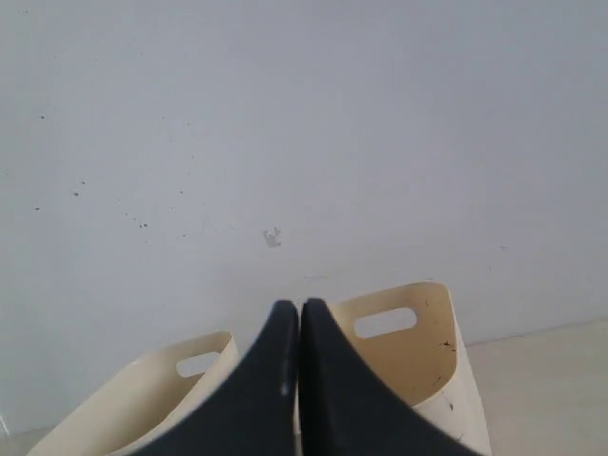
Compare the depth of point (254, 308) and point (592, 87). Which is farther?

point (254, 308)

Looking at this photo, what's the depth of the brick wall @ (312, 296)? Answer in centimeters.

Not in frame.

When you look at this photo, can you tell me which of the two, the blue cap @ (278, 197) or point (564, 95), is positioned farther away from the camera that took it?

Blue cap not visible.

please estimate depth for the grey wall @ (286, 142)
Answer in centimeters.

66.1

